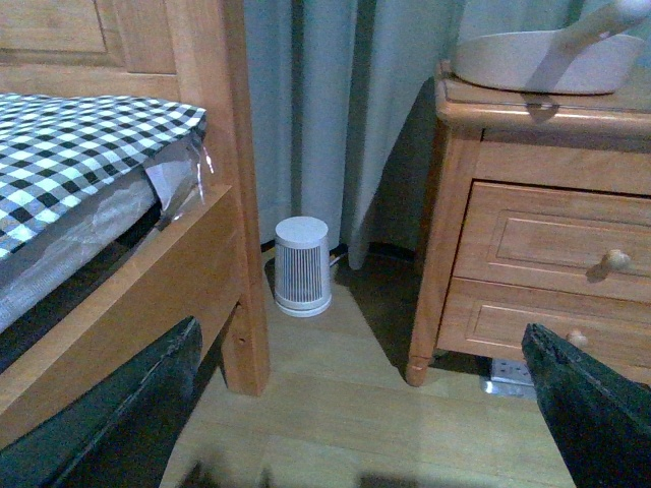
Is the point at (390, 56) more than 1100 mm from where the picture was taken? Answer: Nope
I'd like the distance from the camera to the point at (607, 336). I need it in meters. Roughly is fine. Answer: About 0.53 m
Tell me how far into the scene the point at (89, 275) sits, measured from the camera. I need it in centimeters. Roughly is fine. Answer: About 30 cm
